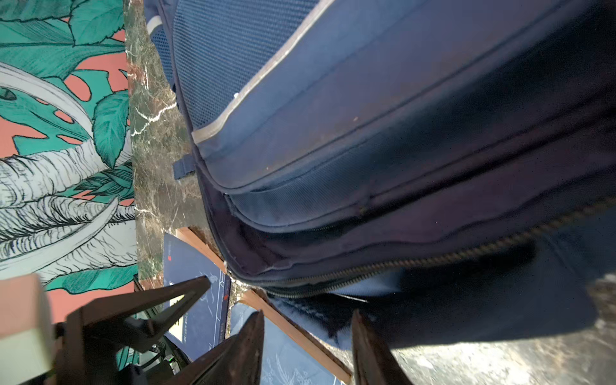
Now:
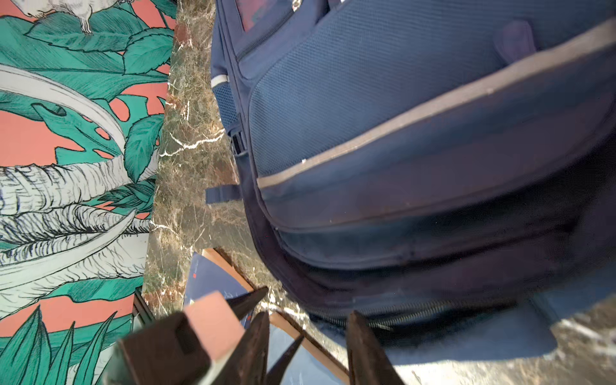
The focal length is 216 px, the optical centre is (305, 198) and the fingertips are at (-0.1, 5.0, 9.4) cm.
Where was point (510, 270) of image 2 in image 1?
[515, 191]
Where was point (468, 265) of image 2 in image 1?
[446, 198]
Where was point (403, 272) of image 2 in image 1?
[362, 225]
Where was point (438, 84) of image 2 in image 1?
out of view
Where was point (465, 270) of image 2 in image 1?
[438, 207]
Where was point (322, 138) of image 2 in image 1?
[253, 57]
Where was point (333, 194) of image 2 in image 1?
[273, 130]
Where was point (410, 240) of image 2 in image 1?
[372, 179]
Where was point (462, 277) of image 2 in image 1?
[431, 218]
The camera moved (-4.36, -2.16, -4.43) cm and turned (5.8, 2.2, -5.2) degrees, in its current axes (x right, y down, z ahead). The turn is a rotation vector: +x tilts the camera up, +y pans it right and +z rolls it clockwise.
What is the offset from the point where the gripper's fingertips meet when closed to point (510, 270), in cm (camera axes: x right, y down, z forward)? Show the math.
In image 1: (515, 191)
Lens distortion: small, but non-square pixels can throw off triangulation
Estimated depth: about 9.8 cm
Right of the camera: about 9.4 cm
Down from the camera: about 3.0 cm
Offset = (right, down, depth) - fingertips = (9.4, 3.0, 9.8) - (-0.1, 5.0, 9.4) = (9.5, -2.0, 0.4) cm
Would the fingertips close on that exact spot? no
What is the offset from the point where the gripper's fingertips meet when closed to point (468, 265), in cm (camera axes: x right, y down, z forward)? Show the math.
In image 1: (446, 198)
Lens distortion: small, but non-square pixels can throw off triangulation
Estimated depth: about 11.1 cm
Right of the camera: about 8.4 cm
Down from the camera: about 3.2 cm
Offset = (right, down, depth) - fingertips = (8.4, 3.2, 11.1) - (-0.1, 5.0, 9.4) = (8.5, -1.8, 1.7) cm
Would the fingertips close on that exact spot? no
